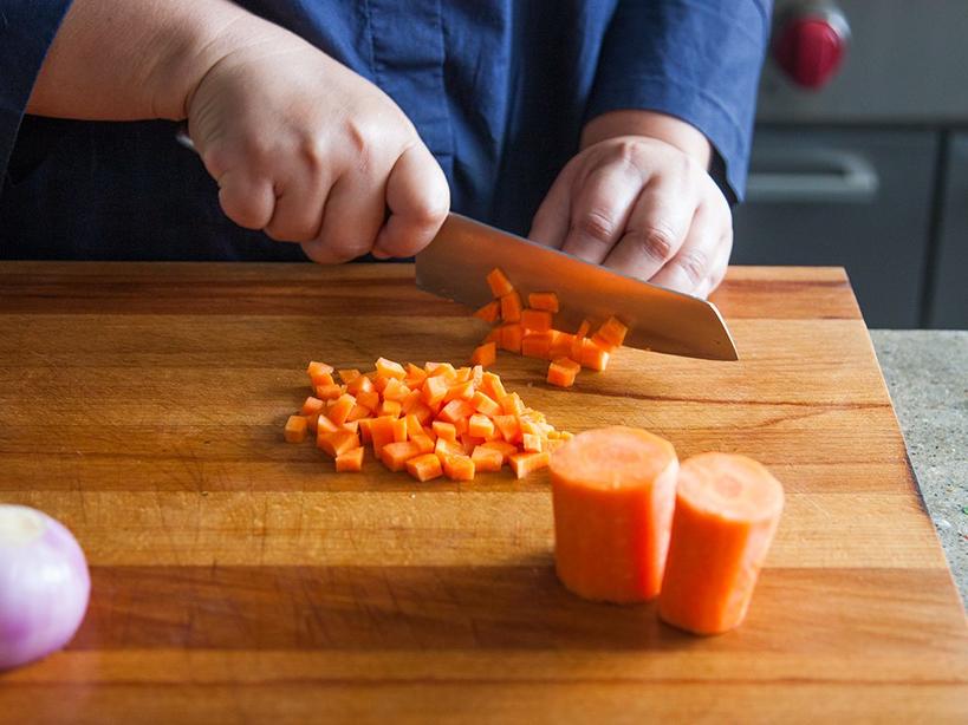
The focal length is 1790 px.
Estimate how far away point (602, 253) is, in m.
0.857
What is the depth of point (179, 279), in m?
0.895
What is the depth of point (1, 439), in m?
0.763
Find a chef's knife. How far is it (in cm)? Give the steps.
Position in the image: (572, 287)
Opposite edges: (423, 249), (731, 339)
Size in the image = √((731 - 423)² + (339 - 249)²) = 321 px
True size ≈ 14.8 cm
Distance from the camera = focal length · true size / size in the image = 1790 · 14.8 / 321 = 82.5 cm
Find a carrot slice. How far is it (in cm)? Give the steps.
Position in the image: (718, 541)
Opposite edges: (696, 633), (739, 456)
Size in the image = √((739 - 696)² + (633 - 456)²) = 182 px
True size ≈ 6.6 cm
Distance from the camera = focal length · true size / size in the image = 1790 · 6.6 / 182 = 64.9 cm
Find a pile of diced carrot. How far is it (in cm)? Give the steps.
Position in the image: (424, 419)
Opposite edges: (301, 407), (571, 436)
Size in the image = √((571 - 301)² + (436 - 407)²) = 272 px
True size ≈ 11.5 cm
Distance from the camera = focal length · true size / size in the image = 1790 · 11.5 / 272 = 75.7 cm
